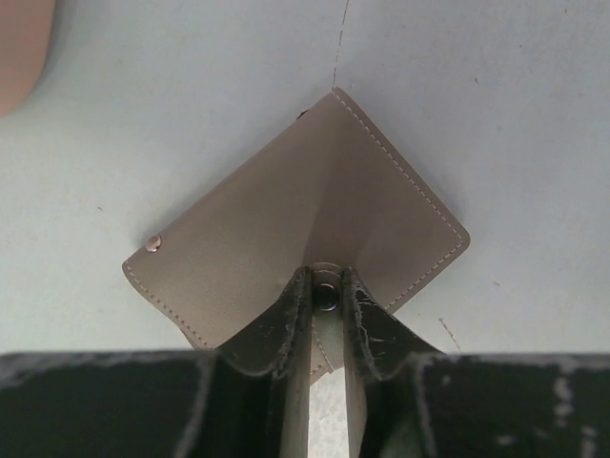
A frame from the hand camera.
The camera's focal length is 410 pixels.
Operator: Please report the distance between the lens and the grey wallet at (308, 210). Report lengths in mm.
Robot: The grey wallet at (308, 210) sits about 156 mm away.
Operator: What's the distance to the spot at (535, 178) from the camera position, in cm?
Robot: 15.0 cm or so.
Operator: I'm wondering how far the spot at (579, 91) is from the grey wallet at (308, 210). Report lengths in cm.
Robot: The distance is about 11.1 cm.
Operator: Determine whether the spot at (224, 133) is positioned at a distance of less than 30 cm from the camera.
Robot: Yep.
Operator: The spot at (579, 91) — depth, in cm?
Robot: About 14.5 cm from the camera.
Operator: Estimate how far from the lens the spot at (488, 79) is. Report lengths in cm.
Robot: I'd say 14.8 cm.
